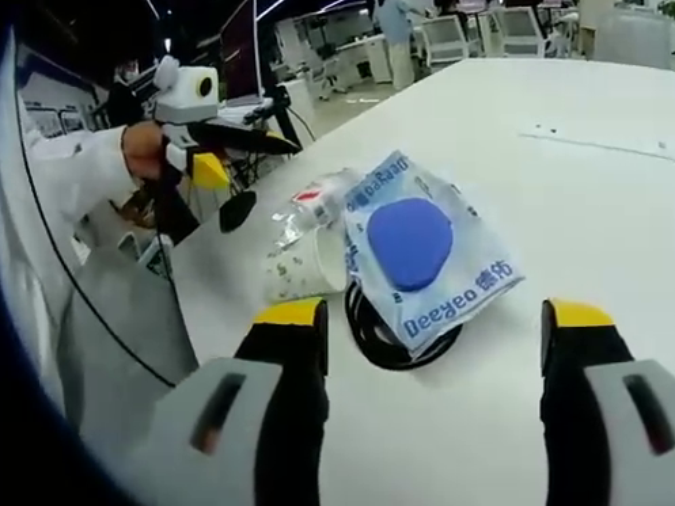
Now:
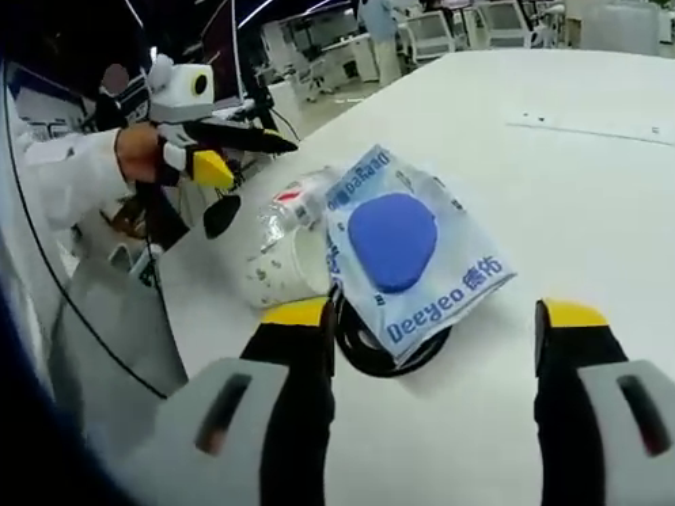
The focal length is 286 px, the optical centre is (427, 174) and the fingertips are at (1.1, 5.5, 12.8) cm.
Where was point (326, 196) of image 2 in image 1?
[345, 197]
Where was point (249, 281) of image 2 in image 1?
[268, 276]
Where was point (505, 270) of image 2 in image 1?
[515, 274]
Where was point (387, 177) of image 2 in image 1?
[406, 182]
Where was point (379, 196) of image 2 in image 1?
[398, 199]
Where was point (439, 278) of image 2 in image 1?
[454, 279]
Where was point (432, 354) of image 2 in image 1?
[444, 350]
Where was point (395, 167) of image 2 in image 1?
[414, 173]
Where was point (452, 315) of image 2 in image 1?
[465, 312]
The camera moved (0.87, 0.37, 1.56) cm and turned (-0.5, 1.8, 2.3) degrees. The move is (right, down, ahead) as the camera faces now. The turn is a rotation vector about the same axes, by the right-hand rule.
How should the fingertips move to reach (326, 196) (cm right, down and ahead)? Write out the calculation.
Match in image 1: (345, 197)
Lens distortion: too large to triangulate
Estimated depth ≈ 31.9 cm
Right of the camera ≈ -11.8 cm
Down from the camera ≈ 2.5 cm
Offset = (right, down, depth) − fingertips = (-11.8, 2.5, 31.9) − (1.1, 5.5, 12.8) = (-12.9, -3.0, 19.1) cm
Would the fingertips close on that exact spot? no
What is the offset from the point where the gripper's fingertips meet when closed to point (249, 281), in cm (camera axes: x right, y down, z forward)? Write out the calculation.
Match in image 1: (268, 276)
Lens distortion: too large to triangulate
Estimated depth ≈ 22.0 cm
Right of the camera ≈ -17.0 cm
Down from the camera ≈ 10.2 cm
Offset = (right, down, depth) − fingertips = (-17.0, 10.2, 22.0) − (1.1, 5.5, 12.8) = (-18.1, 4.7, 9.2) cm
Would the fingertips close on that exact spot? no
